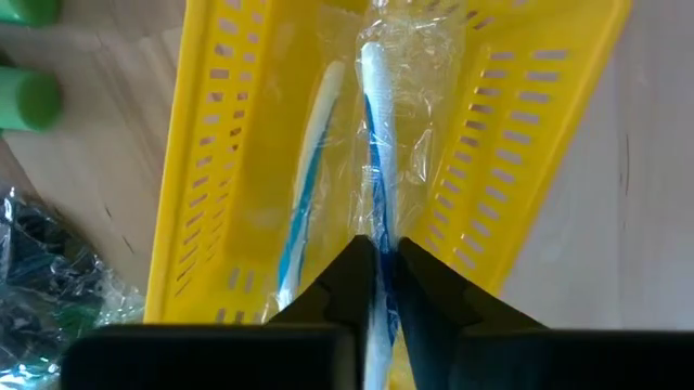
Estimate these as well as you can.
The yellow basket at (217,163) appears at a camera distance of 126 mm.
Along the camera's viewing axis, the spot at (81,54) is 135 mm out.
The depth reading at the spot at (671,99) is 169 mm.
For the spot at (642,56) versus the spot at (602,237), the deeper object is the spot at (602,237).
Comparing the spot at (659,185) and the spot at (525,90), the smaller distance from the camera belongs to the spot at (525,90).
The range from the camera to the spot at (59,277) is 162 mm.
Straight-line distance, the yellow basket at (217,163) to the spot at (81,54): 72 mm.
